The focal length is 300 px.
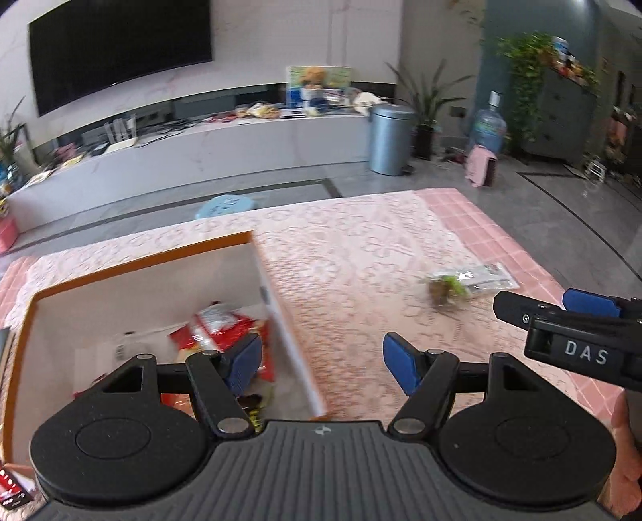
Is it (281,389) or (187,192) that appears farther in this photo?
(187,192)

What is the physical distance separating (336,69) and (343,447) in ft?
6.404

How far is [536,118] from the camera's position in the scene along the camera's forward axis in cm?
179.8

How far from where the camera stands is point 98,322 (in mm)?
292

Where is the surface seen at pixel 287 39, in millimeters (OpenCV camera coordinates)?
(-197, -1328, 1360)

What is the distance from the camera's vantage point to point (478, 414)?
0.191 ft

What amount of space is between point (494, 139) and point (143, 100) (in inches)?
96.69

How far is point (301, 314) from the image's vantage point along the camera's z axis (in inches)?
14.88

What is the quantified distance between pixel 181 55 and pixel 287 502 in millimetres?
1797

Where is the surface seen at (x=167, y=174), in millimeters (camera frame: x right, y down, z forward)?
(-860, -524, 1462)

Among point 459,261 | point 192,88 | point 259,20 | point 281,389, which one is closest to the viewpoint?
point 281,389

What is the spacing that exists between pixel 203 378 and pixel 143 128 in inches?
75.95

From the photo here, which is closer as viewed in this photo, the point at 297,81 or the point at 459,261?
the point at 459,261

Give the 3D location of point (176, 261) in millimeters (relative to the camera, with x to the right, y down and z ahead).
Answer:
(-154, -7, 292)

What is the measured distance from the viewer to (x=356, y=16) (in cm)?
134.0

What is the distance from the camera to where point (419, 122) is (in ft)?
6.006

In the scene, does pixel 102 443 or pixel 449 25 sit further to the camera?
pixel 449 25

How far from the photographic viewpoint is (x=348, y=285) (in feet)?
1.365

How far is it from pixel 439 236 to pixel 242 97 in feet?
5.289

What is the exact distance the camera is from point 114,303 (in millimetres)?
288

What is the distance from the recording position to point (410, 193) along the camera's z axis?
624 mm

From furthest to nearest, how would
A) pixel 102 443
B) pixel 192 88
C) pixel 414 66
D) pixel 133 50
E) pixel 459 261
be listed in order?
pixel 414 66, pixel 192 88, pixel 133 50, pixel 459 261, pixel 102 443

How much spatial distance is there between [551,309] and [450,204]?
1.766 feet
